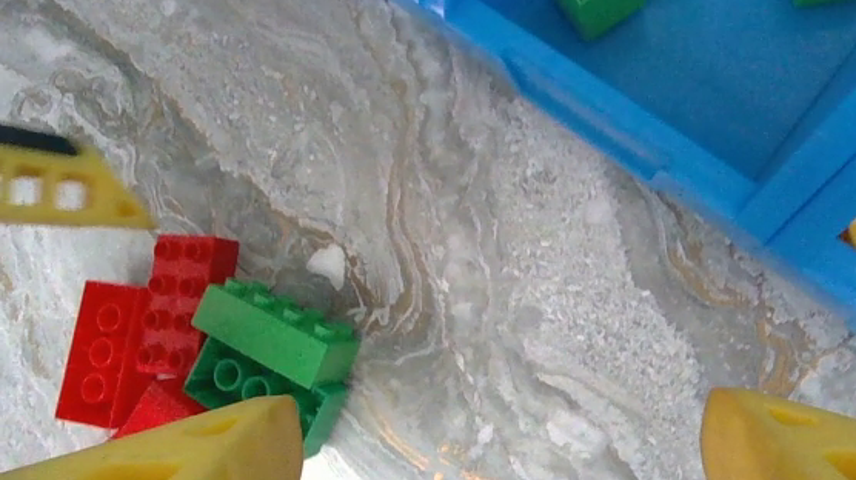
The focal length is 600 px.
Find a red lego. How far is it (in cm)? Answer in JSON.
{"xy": [103, 385], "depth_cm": 27.2}
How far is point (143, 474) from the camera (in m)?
0.071
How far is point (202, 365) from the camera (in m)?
0.262
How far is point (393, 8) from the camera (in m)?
0.302
